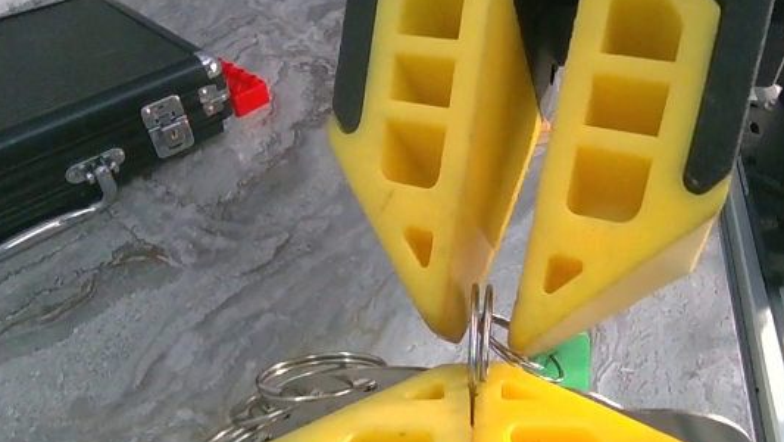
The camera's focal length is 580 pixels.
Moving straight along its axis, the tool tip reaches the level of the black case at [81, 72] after 0.310 m.
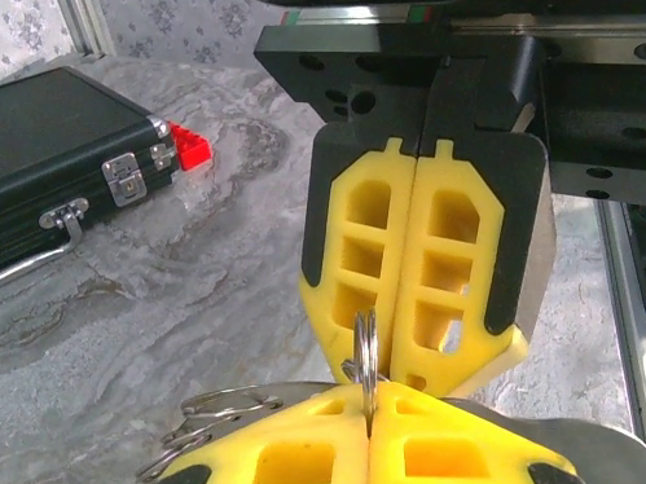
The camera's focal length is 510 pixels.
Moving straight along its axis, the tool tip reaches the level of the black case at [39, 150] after 0.296 m.
